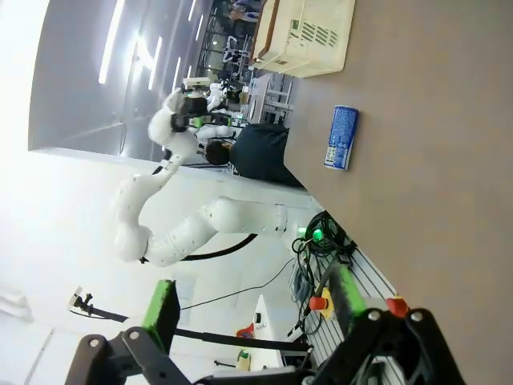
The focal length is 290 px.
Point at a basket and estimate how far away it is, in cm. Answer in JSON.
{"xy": [301, 40], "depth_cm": 62.5}
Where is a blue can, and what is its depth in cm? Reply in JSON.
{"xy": [345, 123], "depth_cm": 56.1}
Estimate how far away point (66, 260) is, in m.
1.857
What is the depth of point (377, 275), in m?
0.641
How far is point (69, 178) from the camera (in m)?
1.689
